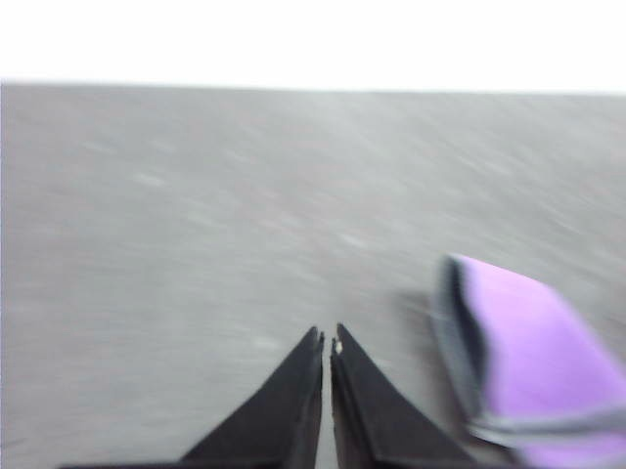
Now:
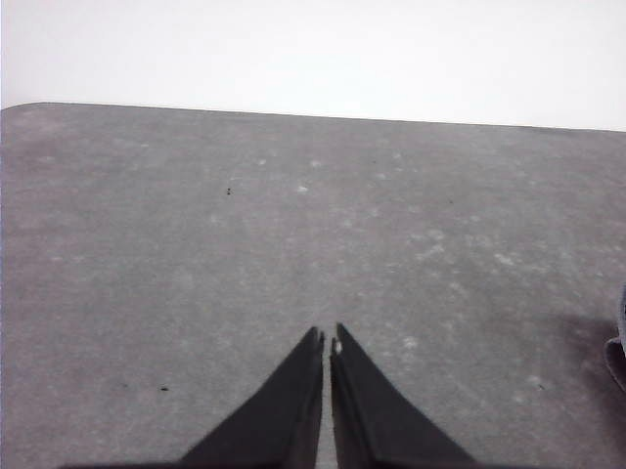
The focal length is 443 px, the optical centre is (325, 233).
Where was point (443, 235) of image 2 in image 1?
[296, 220]
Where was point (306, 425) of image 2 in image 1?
on the gripper
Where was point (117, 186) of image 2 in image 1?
out of view
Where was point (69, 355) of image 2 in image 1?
out of view
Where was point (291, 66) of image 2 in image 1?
[126, 32]
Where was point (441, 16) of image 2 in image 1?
out of view
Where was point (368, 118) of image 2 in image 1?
[221, 87]
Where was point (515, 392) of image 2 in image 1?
hidden
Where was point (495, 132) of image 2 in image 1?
[348, 98]
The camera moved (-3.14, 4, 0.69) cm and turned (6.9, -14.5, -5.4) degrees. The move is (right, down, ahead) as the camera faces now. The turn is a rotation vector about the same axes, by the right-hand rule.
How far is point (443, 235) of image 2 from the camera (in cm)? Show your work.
Same point in image 1: (296, 220)
Lens distortion: small
Without the rotation = (296, 220) rotated by (-6.9, 14.5, 5.4) degrees = (408, 277)
Shift in y = 277 − 235 = 42 px
Pixels from centre = 277 − 233 = 44 px
Depth = (focal length × move down − pixels from centre × move ahead) ÷ shift = (443 × 4 − 44 × 0.69) ÷ 42 = (1772 − 30.36) ÷ 42 = 1741.64 ÷ 42 = 41.5 cm
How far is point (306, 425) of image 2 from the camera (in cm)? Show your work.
Same point in image 1: it moves with the camera, so can't triangulate
Depth by eye ≈ 8.5 cm
